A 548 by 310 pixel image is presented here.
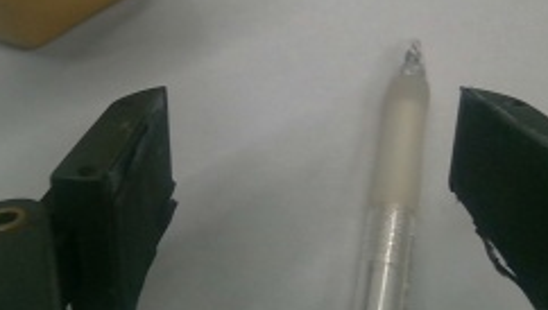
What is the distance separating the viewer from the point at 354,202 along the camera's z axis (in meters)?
0.128

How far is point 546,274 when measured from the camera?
7.5cm

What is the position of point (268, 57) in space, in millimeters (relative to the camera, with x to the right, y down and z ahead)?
(-2, -29, 143)

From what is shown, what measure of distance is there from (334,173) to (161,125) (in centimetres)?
5.4

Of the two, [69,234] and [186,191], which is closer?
[69,234]

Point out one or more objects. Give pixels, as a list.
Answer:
- clear pen [395,193]

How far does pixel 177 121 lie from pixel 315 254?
4.9 cm

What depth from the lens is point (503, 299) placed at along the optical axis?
123 millimetres

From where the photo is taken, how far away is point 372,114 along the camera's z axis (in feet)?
0.458

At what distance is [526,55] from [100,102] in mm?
132

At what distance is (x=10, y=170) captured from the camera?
118 millimetres

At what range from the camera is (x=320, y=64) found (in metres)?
0.144

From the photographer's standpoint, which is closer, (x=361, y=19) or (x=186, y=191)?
(x=186, y=191)

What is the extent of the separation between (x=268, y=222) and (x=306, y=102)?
37mm

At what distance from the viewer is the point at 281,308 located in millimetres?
115

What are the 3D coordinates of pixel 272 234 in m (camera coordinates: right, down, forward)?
(0.000, 0.019, 0.121)

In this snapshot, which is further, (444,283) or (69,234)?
(444,283)

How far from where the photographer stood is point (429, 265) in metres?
0.124
